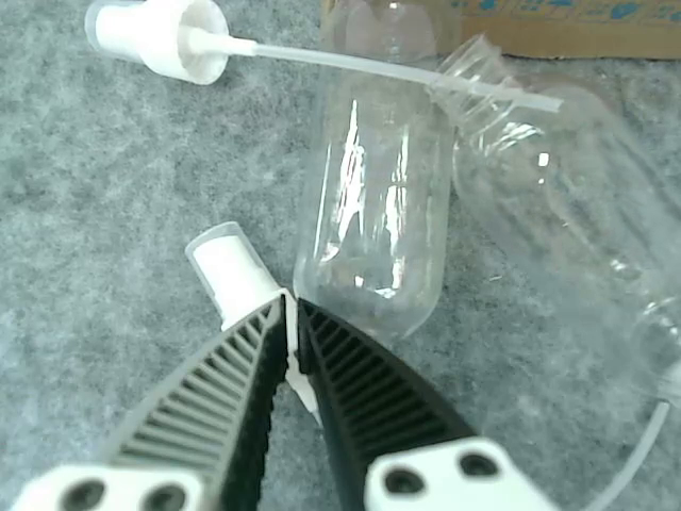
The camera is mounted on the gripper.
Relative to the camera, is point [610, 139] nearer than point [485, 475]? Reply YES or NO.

NO

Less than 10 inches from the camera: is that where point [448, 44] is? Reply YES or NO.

YES

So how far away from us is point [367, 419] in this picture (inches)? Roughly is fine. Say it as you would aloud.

Four inches

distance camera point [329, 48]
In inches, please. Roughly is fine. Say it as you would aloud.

Six inches

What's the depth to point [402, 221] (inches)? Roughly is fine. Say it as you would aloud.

Six inches

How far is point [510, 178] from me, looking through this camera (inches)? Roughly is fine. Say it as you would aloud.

Six inches

